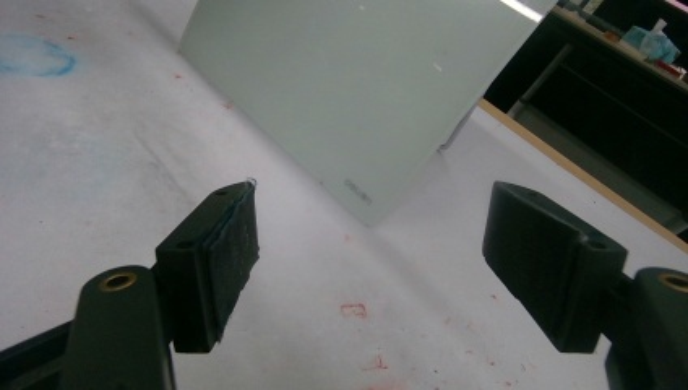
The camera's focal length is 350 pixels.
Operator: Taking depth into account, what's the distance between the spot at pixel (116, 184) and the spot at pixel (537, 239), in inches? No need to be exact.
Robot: Approximately 7 inches.
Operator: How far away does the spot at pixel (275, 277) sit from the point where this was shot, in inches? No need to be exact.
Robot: Approximately 7 inches.
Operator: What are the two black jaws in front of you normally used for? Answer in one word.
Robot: Gripping
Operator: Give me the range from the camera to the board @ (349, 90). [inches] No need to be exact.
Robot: Approximately 9 inches.
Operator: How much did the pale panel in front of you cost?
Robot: Can't tell from the photo.
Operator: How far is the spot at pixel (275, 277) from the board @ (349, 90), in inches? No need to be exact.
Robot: Approximately 5 inches.
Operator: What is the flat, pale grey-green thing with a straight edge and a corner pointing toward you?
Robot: A smooth, pale board or panel
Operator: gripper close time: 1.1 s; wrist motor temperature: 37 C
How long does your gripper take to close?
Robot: My gripper takes 1.1 s to close.
